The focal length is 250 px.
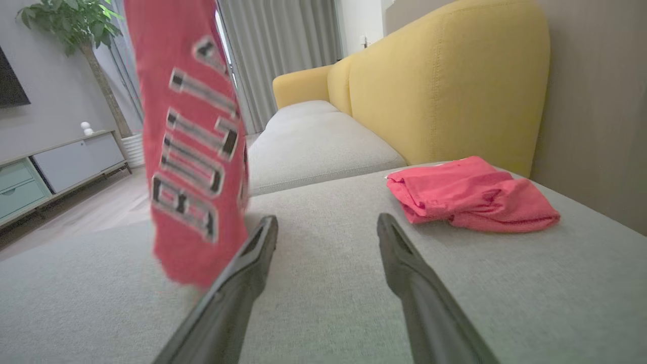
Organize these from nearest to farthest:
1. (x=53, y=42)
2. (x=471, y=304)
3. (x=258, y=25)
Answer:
(x=471, y=304), (x=53, y=42), (x=258, y=25)

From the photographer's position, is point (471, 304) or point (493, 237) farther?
point (493, 237)

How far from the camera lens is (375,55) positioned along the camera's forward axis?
91.1 cm

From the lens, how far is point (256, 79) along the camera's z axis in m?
3.283

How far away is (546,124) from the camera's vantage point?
1.932ft

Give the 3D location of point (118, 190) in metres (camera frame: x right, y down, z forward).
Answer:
(-1.780, -0.099, 2.113)

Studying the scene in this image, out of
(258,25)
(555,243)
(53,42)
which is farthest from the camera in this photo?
(258,25)

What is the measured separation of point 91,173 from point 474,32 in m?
2.884

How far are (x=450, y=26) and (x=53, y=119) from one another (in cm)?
322.4

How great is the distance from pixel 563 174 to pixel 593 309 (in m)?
0.546

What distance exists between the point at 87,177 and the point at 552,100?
3017 mm

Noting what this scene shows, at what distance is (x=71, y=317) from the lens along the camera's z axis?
0.855ft

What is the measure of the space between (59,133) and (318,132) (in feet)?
9.033

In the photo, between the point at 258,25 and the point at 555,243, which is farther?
the point at 258,25

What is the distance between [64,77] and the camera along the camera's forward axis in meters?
2.325

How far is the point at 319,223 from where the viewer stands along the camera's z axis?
33.8 centimetres

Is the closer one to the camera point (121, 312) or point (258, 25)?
point (121, 312)

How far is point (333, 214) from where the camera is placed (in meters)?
0.355

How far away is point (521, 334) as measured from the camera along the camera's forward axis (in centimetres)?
18.0

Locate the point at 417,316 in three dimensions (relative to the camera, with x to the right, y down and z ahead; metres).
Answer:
(0.025, 0.031, 0.067)

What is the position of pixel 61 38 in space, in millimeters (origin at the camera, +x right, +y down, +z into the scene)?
(-2522, -1578, 2219)

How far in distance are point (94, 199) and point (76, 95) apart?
1.305m

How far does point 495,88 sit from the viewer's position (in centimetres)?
54.2
